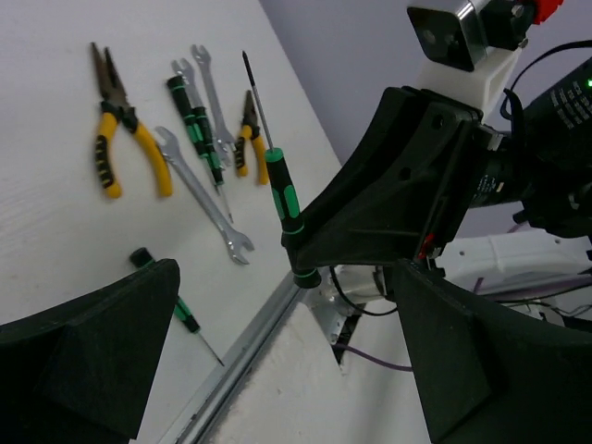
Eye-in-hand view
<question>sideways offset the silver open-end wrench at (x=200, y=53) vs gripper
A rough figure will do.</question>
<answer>5 inches to the left.</answer>
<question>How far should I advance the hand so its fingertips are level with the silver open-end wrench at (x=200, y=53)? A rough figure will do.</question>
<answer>16 inches.</answer>
